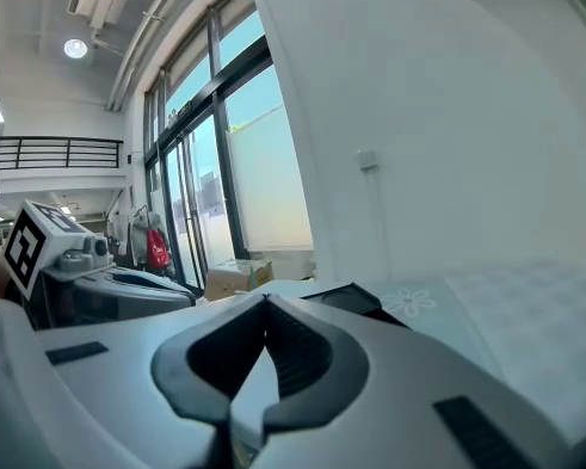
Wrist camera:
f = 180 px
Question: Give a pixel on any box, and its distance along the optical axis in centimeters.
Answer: (350, 296), 47 centimetres

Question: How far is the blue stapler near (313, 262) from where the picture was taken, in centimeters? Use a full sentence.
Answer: I can't tell, because I don't see any blue stapler.

